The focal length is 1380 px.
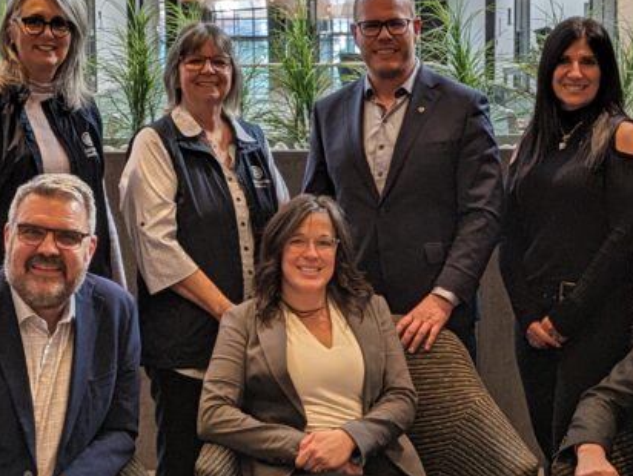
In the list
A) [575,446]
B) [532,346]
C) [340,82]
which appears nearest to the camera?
[575,446]

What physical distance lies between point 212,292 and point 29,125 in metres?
0.60

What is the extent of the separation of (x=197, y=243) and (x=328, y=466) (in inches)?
28.7

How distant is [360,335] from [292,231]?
0.29m

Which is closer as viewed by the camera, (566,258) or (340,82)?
(566,258)

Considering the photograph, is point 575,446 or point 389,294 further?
point 389,294

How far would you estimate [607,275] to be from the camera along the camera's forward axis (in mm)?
3327

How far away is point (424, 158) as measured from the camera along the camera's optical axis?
348cm

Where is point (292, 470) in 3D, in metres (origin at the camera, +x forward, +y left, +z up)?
(3.03, 0.05, -0.51)

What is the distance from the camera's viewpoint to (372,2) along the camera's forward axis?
345cm

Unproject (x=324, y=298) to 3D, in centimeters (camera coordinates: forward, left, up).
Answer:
(325, -2, -14)

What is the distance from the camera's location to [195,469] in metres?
2.93

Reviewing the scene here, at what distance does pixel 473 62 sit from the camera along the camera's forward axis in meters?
4.84

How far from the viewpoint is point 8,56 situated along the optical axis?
3325mm

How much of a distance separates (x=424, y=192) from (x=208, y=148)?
1.82 feet

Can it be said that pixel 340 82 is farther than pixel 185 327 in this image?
Yes

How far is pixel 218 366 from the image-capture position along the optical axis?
3140mm

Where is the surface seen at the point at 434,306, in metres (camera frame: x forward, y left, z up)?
(3.40, -0.29, -0.17)

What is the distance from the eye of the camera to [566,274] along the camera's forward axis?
133 inches

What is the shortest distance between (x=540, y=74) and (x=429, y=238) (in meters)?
0.49

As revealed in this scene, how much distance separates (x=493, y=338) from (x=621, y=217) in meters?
1.56

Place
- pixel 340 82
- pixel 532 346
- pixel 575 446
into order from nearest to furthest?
pixel 575 446
pixel 532 346
pixel 340 82

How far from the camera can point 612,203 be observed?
3.35 m
